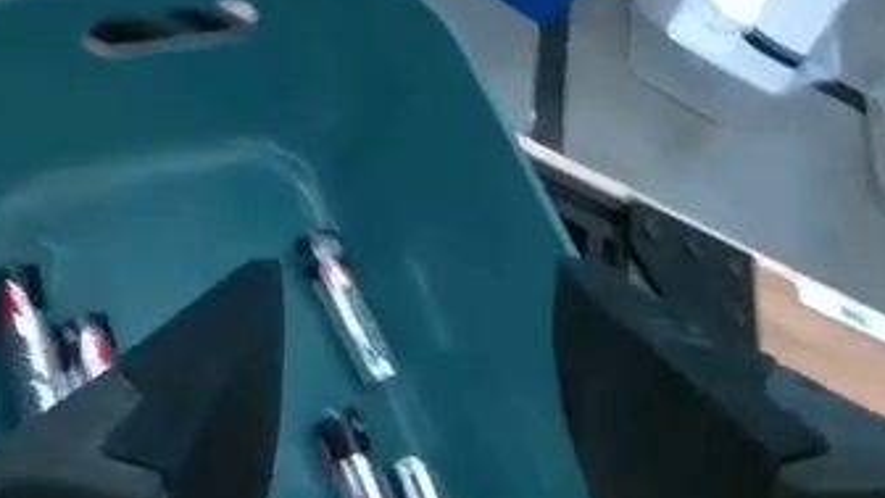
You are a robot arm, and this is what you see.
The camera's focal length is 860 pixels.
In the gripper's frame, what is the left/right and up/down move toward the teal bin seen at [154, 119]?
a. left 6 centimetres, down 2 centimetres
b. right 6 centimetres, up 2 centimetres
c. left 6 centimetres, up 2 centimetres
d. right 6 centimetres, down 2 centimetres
a
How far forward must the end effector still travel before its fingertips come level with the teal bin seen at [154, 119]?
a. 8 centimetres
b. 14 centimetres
b
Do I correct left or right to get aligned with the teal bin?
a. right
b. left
b
